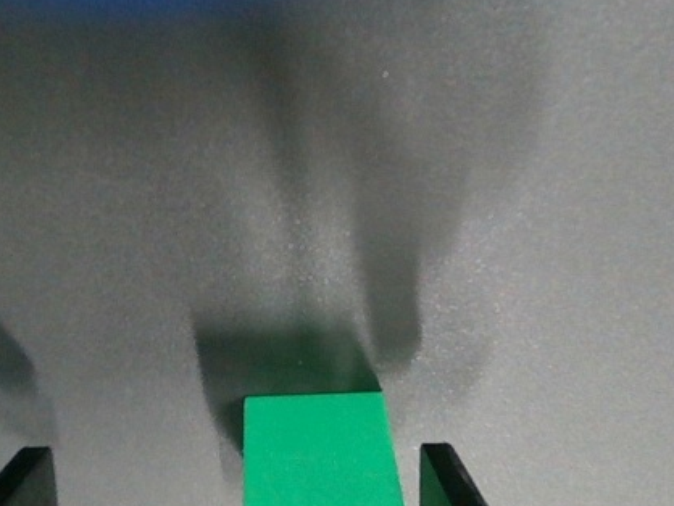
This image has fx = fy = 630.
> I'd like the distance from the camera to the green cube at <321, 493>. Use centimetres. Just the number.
13.6
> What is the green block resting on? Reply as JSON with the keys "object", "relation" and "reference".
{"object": "green block", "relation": "on", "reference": "grey surface"}
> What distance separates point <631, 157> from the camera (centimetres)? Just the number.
11.8
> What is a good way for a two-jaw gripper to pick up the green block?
Close the jaws evenly on two opposite sides, then lift it straight up.
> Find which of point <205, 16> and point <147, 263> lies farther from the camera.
point <147, 263>
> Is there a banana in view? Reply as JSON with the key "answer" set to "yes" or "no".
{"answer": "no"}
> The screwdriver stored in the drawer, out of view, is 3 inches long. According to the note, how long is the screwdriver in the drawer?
3 inches
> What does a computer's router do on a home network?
It passes data between the devices at home and the internet.
